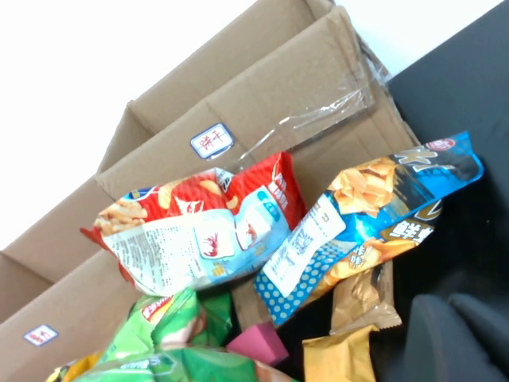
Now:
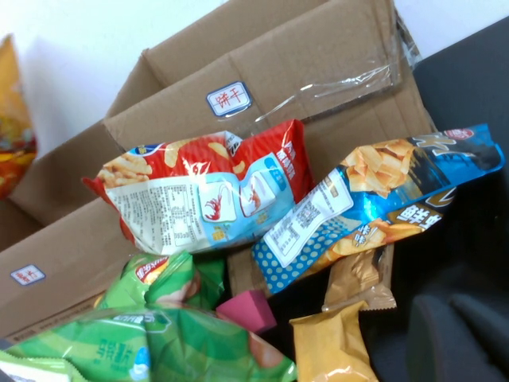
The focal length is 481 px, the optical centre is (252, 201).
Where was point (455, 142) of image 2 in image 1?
[436, 154]
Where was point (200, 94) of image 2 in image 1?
[183, 140]
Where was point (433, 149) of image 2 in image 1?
[414, 164]
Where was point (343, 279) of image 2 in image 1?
[345, 302]
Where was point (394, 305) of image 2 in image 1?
[399, 322]
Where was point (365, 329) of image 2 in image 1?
[377, 351]
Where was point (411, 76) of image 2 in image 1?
[384, 95]
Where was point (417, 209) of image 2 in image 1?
[408, 224]
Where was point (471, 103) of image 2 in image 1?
[449, 112]
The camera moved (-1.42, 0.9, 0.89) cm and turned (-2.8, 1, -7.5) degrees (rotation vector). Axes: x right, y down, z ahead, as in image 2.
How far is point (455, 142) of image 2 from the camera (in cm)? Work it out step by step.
In image 1: (436, 154)
Lens distortion: small
Without the rotation = (436, 154) rotated by (2.8, -1, 7.5) degrees = (433, 154)
Shift in x = 433 - 455 = -22 px
Pixels from centre = 433 - 252 = 181 px
Depth = (focal length * move right - pixels from centre * move ahead) / shift = (481 * (-1.42) - 181 * 0.89) / (-22) = (-683.02 - 161.09) / (-22) = -844.11 / (-22) = 38.4 cm
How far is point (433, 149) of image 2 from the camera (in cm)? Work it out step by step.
In image 1: (414, 164)
Lens distortion: small
Without the rotation = (414, 164) rotated by (2.8, -1, 7.5) degrees = (410, 162)
Shift in x = 410 - 433 = -23 px
Pixels from centre = 410 - 252 = 158 px
Depth = (focal length * move right - pixels from centre * move ahead) / shift = (481 * (-1.42) - 158 * 0.89) / (-23) = (-683.02 - 140.62) / (-23) = -823.64 / (-23) = 35.8 cm
